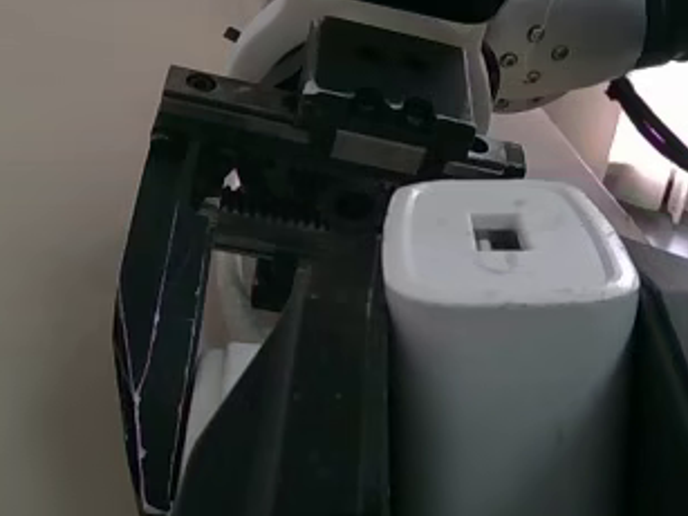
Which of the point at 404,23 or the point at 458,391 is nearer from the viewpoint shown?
the point at 458,391

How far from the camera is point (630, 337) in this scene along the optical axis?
0.07 meters

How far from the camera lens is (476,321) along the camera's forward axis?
72mm

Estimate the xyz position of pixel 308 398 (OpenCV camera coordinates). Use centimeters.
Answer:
(-0.3, 1.0, 6.8)

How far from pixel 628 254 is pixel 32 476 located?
0.14 m

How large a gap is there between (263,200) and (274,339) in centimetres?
10.8

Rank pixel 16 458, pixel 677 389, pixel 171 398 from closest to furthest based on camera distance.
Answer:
pixel 677 389, pixel 171 398, pixel 16 458

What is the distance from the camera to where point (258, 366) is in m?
0.08

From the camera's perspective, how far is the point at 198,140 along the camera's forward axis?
176 millimetres

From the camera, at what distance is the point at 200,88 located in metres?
0.18

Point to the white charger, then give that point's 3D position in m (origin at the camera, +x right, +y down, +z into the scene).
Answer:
(496, 467), at (0.013, 0.018, 0.076)

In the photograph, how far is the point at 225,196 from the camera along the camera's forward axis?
180mm

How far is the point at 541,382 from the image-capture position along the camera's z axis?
0.240 ft

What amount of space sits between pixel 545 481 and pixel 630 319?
0.051ft

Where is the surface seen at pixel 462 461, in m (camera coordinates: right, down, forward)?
(0.010, 0.017, 0.076)

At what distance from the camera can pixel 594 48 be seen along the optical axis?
0.28 meters

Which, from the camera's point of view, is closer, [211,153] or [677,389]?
[677,389]
